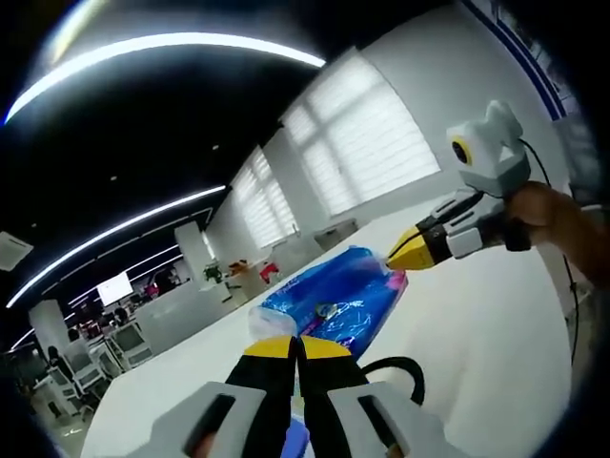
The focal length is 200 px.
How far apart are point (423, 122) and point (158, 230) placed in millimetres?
5826

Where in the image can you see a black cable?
[402, 364]

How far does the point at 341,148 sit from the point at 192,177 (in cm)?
279.4

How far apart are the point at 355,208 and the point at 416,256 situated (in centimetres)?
249.4

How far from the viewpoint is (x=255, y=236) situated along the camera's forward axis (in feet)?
14.595

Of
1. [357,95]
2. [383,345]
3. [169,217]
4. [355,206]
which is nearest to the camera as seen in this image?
[383,345]

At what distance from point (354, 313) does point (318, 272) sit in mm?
45

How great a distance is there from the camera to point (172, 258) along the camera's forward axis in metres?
4.760

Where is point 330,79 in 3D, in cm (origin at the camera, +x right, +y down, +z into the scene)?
(35.8, -206.9, 194.5)

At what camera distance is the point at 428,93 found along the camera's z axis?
1.312 metres

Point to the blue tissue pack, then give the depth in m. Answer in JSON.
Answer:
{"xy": [329, 304], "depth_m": 0.147}

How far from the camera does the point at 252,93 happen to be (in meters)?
2.089

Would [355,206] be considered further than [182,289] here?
Yes

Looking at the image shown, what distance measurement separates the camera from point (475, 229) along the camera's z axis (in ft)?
0.383

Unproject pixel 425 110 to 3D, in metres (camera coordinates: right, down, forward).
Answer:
(1.251, -1.335, 1.434)

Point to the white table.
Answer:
(477, 329)

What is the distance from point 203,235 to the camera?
18.371ft

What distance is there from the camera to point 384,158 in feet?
6.629

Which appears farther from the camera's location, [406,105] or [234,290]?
[234,290]

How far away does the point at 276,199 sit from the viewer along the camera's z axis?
3525 mm
